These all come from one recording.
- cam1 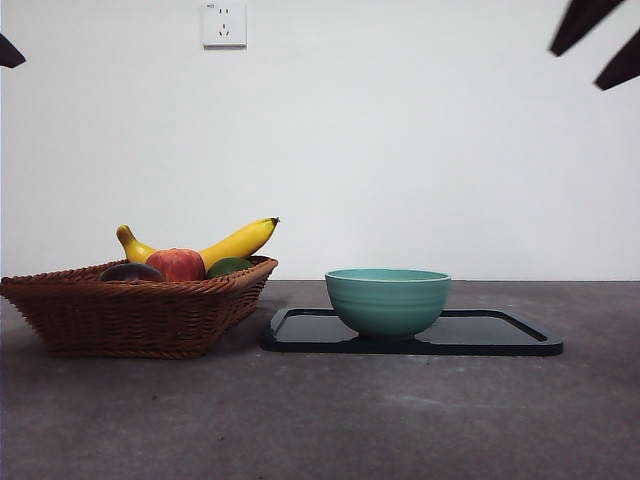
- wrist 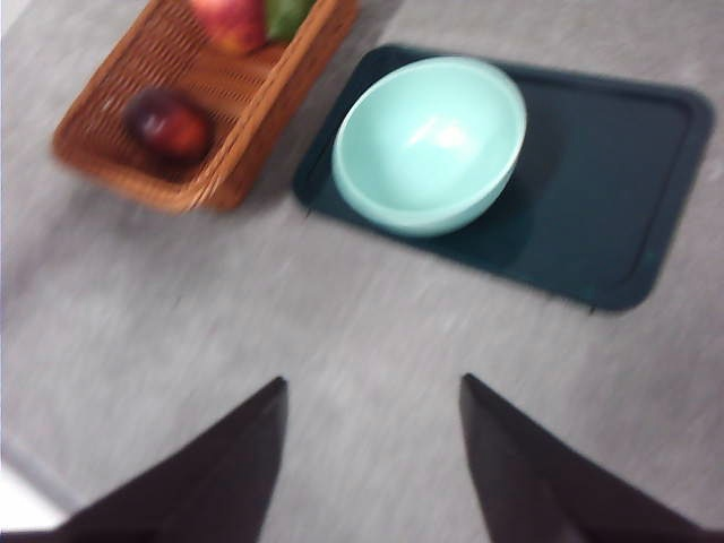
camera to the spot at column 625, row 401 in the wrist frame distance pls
0.284 m.
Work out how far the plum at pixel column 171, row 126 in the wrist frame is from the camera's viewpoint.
It's 0.406 m away.
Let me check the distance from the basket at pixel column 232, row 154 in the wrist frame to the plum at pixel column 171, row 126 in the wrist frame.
That's roughly 0.078 m.
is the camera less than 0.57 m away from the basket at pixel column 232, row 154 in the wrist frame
yes
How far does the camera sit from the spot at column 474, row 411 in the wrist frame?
Estimated at 0.104 m.
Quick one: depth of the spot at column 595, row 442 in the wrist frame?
Approximately 0.280 m.
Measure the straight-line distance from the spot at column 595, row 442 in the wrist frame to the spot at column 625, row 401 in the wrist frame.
My estimate is 0.029 m.
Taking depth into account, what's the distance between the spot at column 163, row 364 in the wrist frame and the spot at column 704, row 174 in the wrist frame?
0.392 m
